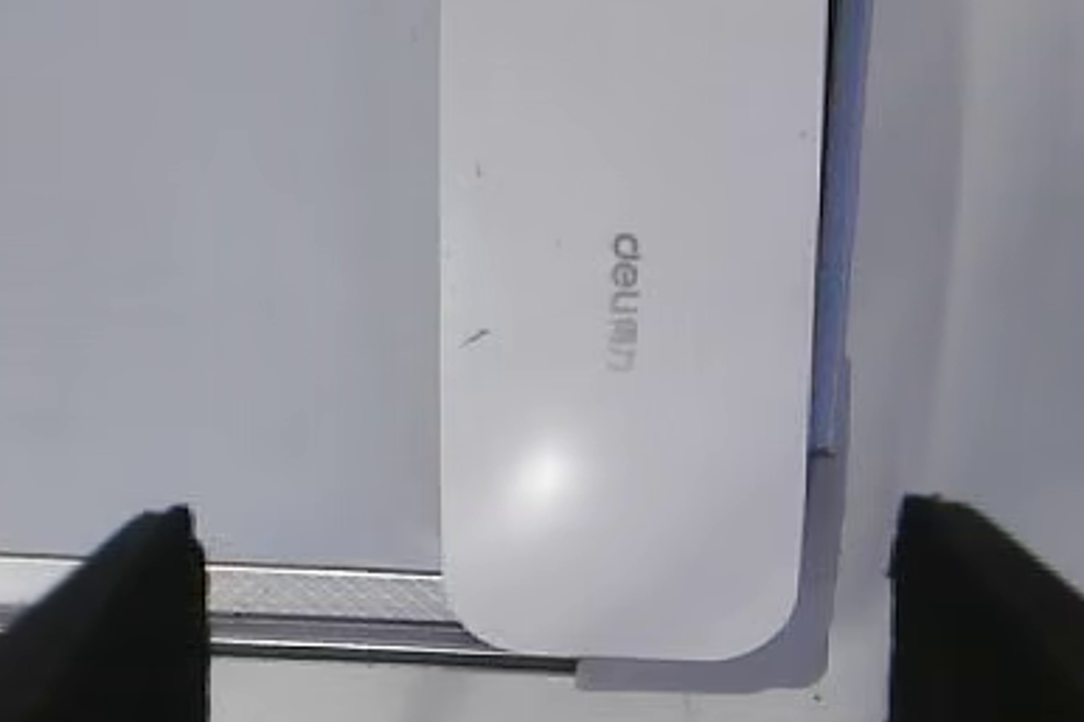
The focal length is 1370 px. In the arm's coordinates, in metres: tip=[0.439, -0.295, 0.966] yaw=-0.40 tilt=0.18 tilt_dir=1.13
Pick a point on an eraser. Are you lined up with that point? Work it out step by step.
Eraser: pixel (627, 271)
Going straight down, the gripper lands at: (523, 302)
Error right in the image ≈ 0.017 m
Error up in the image ≈ 0.005 m
Image right, in the arm's axes = (cos(yaw), sin(yaw)) = (cos(-0.40), sin(-0.40)) = (0.921, -0.389)
Image up, in the arm's axes = (-sin(yaw), cos(yaw)) = (0.389, 0.921)
Move = error right × image right + error up × image up = 0.017 × (0.921, -0.389) + 0.005 × (0.389, 0.921) = (0.018, -0.002) m
Target = tip + move = (0.439, -0.295) + (0.018, -0.002) = (0.457, -0.297) m
Length of the move = √(0.018² + (-0.002)²) = 0.018 m
Lined up (within 0.02 m)? 0.018 < 0.02, so yes
